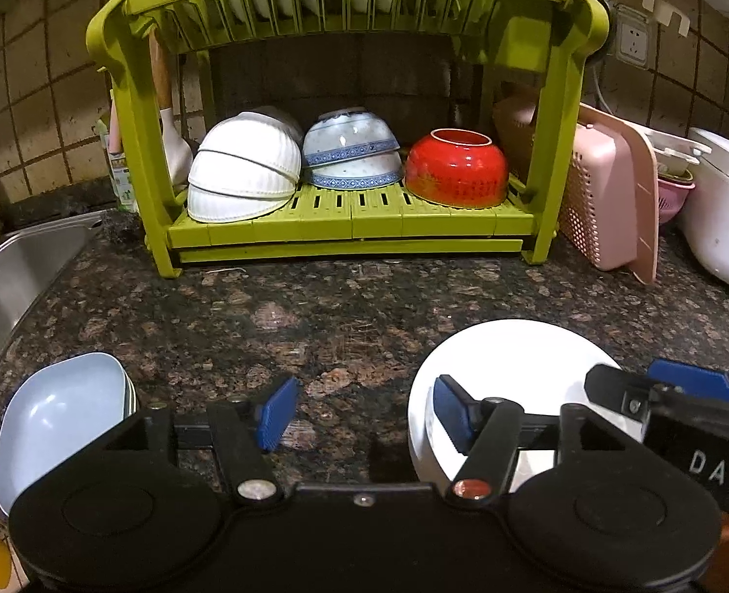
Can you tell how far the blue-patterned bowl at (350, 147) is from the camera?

373mm

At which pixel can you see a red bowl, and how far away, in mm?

(454, 169), 336mm

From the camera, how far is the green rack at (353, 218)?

338mm

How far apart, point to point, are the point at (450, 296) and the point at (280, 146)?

218mm

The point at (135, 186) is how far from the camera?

283mm

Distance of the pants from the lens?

not in the image

